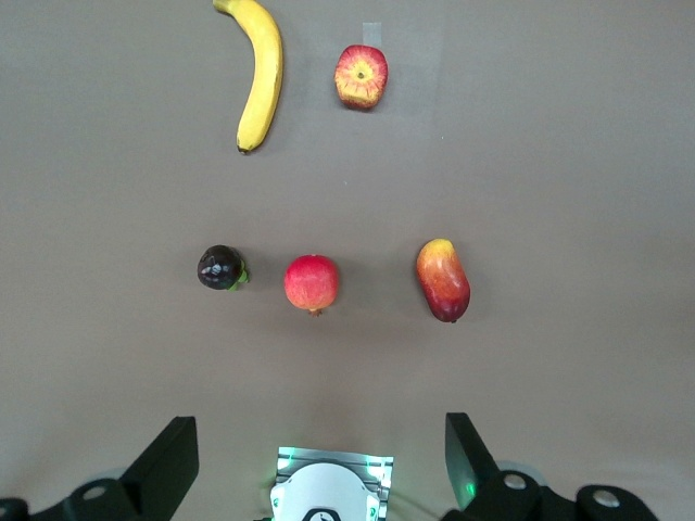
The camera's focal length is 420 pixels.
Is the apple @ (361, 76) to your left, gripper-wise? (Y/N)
N
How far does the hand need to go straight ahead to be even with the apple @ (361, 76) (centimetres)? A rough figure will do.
approx. 36 centimetres
